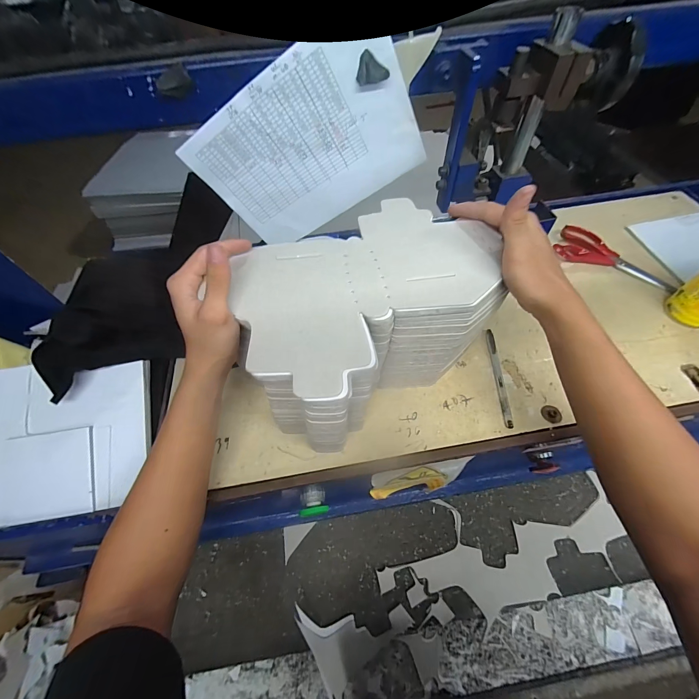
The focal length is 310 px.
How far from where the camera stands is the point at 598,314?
48.7cm

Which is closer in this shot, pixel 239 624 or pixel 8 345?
pixel 8 345

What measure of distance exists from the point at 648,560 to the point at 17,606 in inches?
69.14

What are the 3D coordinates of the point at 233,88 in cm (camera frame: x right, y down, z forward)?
(-14.0, -31.4, 37.1)

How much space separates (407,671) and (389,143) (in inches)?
32.84

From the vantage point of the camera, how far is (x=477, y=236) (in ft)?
1.096

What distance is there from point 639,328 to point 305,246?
0.505 m

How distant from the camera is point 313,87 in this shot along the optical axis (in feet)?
1.262

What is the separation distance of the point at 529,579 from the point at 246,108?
85.1cm

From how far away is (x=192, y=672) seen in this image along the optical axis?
1.704ft

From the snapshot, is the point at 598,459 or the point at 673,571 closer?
the point at 673,571

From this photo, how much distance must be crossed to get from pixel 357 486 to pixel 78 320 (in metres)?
0.461

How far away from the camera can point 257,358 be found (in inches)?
10.27

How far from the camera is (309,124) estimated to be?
41.6cm

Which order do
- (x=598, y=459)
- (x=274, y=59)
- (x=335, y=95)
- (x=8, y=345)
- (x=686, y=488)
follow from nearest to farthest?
1. (x=686, y=488)
2. (x=598, y=459)
3. (x=274, y=59)
4. (x=335, y=95)
5. (x=8, y=345)

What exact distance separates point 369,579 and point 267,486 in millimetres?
356

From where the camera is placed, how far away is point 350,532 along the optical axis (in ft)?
1.969

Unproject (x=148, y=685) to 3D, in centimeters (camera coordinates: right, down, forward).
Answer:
(-16.6, 27.8, 25.5)

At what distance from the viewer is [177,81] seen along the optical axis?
0.347 m

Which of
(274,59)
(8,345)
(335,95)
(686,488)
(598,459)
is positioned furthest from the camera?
(8,345)

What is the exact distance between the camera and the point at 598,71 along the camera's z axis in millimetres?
342

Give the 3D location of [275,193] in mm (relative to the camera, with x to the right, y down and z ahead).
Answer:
(-116, -243, 480)

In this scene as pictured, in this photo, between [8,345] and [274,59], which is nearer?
[274,59]
